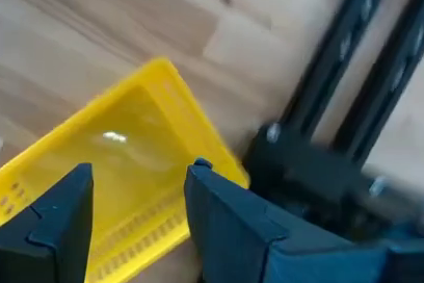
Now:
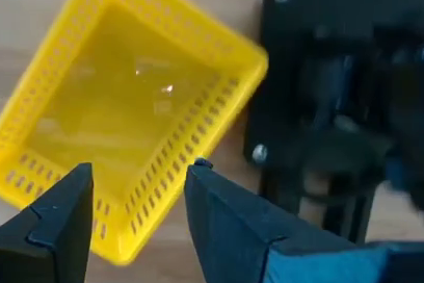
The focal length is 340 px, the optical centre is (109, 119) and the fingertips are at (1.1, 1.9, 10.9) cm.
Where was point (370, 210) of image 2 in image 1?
out of view
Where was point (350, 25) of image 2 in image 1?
[312, 179]
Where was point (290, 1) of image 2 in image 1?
[276, 143]
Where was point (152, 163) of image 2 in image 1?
[123, 227]
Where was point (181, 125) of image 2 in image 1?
[160, 204]
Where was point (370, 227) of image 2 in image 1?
out of view
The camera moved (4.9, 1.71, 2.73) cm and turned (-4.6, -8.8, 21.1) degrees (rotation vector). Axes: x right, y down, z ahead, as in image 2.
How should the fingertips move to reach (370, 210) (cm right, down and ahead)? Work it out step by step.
Match in image 1: out of view, so can't triangulate
Estimated depth ~ 25.7 cm
Right of the camera ~ 20.0 cm
Down from the camera ~ 7.0 cm
Offset = (right, down, depth) - fingertips = (20.0, 7.0, 25.7) - (1.1, 1.9, 10.9) = (18.9, 5.1, 14.8) cm
Between the fingers? no
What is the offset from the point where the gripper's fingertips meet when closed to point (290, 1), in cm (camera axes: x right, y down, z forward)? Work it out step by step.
Match in image 1: (276, 143)
Lens distortion: small
Without the rotation = (276, 143) rotated by (4.6, 8.8, -21.1) degrees = (339, 39)
Shift in x = 339 - 290 = 49 px
Pixels from centre = 339 - 109 = 230 px
Depth = (focal length * move right - pixels from centre * move ahead) / shift = (340 * 4.9 - 230 * 2.73) / 49 = (1666 - 627.9) / 49 = 1038.1 / 49 = 21.2 cm
Right of the camera = (x - centre x) * depth / focal length = (290 - 109) * 21.2 / 340 = 11.3 cm
Down from the camera = (y - centre y) * depth / focal length = (1 - 119) * 21.2 / 340 = -7.4 cm
Offset = (right, down, depth) - fingertips = (11.3, -7.4, 21.2) - (1.1, 1.9, 10.9) = (10.2, -9.3, 10.3) cm
Between the fingers? no
